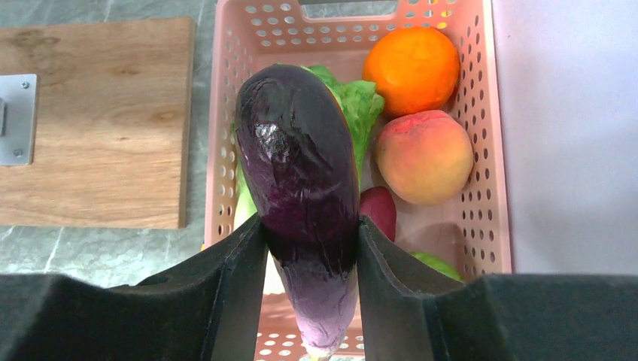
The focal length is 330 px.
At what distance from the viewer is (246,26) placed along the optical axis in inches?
11.31

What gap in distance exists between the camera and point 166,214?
0.322 metres

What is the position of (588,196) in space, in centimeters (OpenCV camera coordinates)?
(12.2, 0.8, 15.0)

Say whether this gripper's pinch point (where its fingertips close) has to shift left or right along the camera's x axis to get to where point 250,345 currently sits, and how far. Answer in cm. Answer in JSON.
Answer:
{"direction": "left", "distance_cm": 2.0}

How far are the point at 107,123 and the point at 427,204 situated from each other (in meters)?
0.329

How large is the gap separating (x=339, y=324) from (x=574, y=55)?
0.567 feet

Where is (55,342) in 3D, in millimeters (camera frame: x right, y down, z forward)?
(-30, 18, 36)

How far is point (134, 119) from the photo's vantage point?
33.6cm

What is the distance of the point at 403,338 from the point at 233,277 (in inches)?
1.92

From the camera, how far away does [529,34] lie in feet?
0.618

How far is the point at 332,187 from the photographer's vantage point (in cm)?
11.3

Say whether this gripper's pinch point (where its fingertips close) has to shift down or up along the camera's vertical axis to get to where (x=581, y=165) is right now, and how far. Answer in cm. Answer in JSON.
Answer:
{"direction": "up", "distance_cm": 2.5}

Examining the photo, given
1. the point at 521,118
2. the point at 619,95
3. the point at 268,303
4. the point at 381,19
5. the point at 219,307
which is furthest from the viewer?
the point at 268,303

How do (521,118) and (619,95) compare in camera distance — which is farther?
(521,118)

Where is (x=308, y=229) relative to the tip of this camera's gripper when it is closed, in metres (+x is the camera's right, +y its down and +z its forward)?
(0.000, 0.000, -0.030)

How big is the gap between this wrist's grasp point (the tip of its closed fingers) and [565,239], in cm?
13.0

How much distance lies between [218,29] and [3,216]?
315 mm

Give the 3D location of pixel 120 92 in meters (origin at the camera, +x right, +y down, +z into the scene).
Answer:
(-0.215, -0.091, 0.341)

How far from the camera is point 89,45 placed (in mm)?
351

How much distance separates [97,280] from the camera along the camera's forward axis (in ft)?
1.106

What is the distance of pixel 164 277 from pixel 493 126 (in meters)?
0.225

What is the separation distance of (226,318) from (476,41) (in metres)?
0.260

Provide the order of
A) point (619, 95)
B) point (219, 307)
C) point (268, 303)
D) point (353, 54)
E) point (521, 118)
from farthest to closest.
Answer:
1. point (353, 54)
2. point (268, 303)
3. point (521, 118)
4. point (619, 95)
5. point (219, 307)

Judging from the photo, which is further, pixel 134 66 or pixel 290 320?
pixel 134 66

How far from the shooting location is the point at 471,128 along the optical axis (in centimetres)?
26.1

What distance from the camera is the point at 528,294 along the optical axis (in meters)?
0.032
